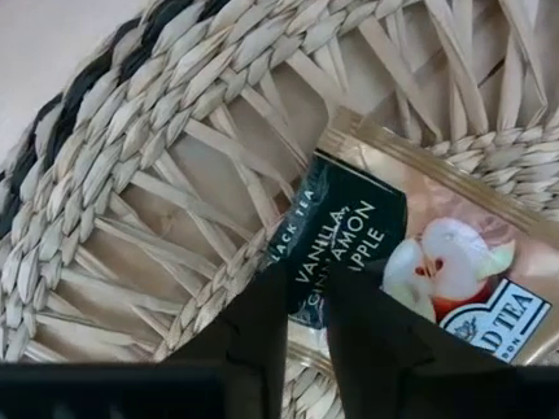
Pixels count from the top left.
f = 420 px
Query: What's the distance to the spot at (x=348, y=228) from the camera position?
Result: around 0.097m
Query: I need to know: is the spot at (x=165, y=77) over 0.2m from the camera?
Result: no
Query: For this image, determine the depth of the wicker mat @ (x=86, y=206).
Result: around 0.105m
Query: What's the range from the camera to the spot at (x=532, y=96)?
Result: around 0.098m
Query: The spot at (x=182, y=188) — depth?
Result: around 0.103m
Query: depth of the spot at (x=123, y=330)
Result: around 0.113m
